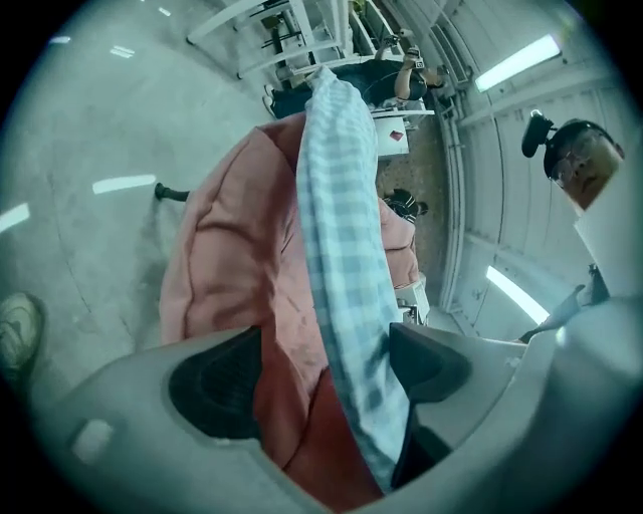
**Question:** Please report the distance between the lens and the spot at pixel (424, 136). Measure in centimetres. Number only.
**Answer:** 205

**Question:** camera to the spot at pixel (451, 270) distance pls
Measure in centimetres. Number only.
**Answer:** 259

**Question:** Calculate the distance from the spot at pixel (424, 136) to the spot at pixel (458, 179). Measure in centimetres. Number only.
**Answer:** 99

**Question:** How far is the spot at pixel (407, 224) from the spot at pixel (451, 270) (centimetres)? Number only.
**Answer:** 301

**Question:** does the spot at pixel (407, 224) exceed 38cm in distance from the camera
**Answer:** yes

**Question:** How far away does the spot at pixel (461, 305) sit from the point where this was shot (centimetres)? Number only.
**Answer:** 261

**Question:** Compute the depth of the spot at pixel (368, 344) in camera coordinates. Measure in centimetres. Number only.
**Answer:** 7

